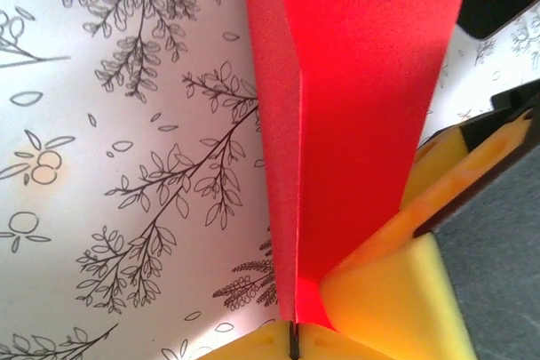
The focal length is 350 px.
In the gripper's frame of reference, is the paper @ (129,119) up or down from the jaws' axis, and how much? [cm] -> up 5.3
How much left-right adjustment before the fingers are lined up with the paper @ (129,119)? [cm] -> left 4.7
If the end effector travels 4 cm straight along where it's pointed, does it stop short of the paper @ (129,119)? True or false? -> False
